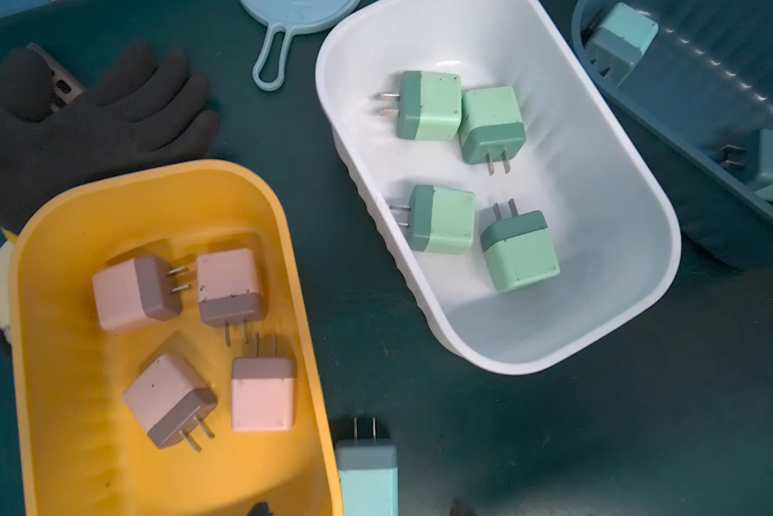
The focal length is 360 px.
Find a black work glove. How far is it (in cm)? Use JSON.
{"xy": [138, 123], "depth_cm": 26.2}
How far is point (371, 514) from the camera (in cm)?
22.2
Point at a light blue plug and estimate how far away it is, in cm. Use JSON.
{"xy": [618, 43], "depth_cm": 27.0}
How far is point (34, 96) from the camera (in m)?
0.255
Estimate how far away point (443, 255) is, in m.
0.271
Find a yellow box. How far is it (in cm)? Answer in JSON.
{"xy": [134, 510], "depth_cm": 24.0}
